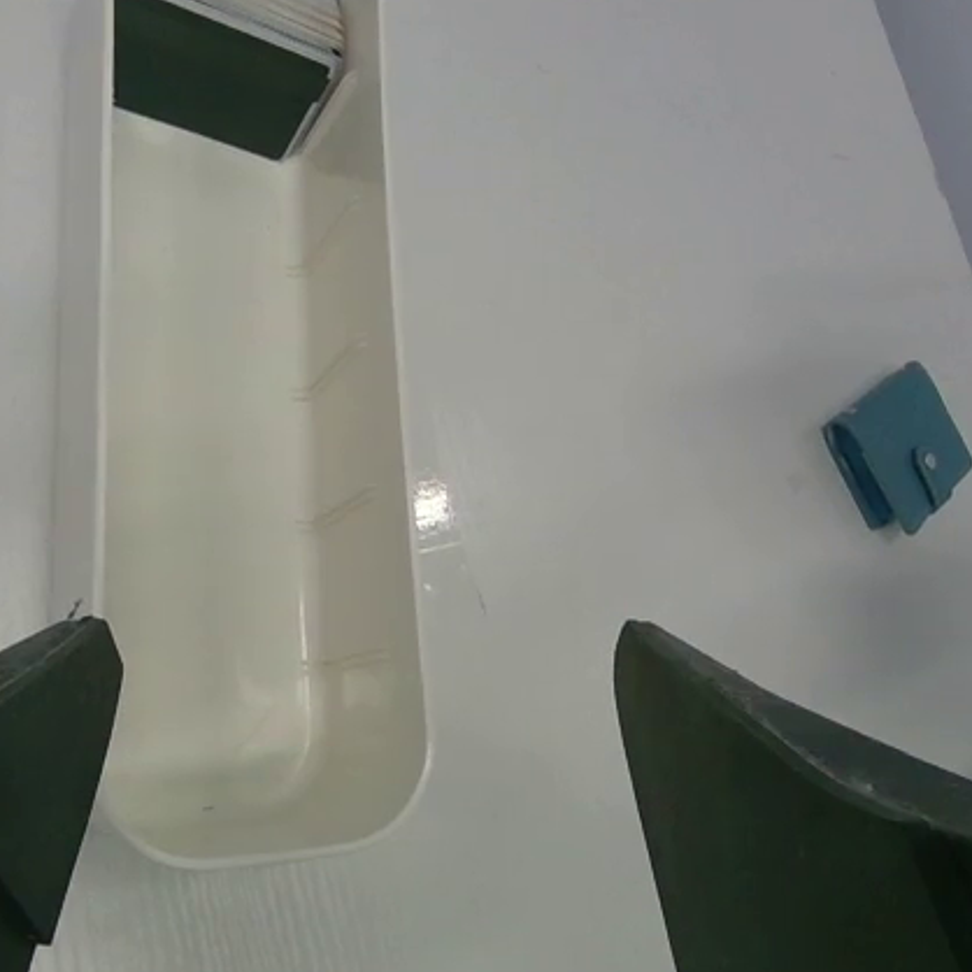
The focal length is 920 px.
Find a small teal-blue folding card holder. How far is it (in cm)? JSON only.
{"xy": [898, 447], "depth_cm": 55.2}
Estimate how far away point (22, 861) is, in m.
0.112
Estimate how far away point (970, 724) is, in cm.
54.9
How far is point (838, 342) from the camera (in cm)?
56.7
